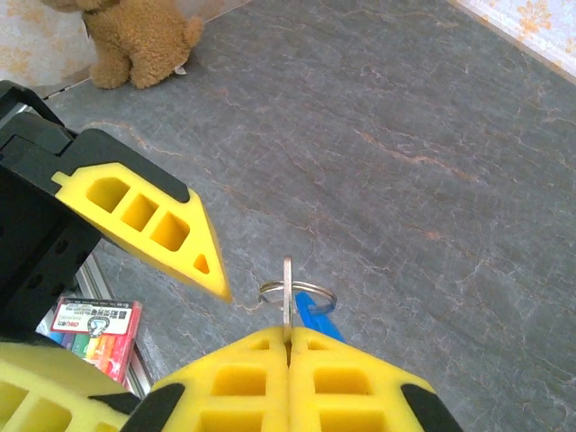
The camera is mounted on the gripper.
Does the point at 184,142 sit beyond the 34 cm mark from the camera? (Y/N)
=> Y
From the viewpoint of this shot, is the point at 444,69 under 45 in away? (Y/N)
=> Y
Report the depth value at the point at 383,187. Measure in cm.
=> 46.4 cm
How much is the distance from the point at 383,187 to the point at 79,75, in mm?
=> 576 mm
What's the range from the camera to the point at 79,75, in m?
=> 0.632 m
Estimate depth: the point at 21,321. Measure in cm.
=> 13.9 cm
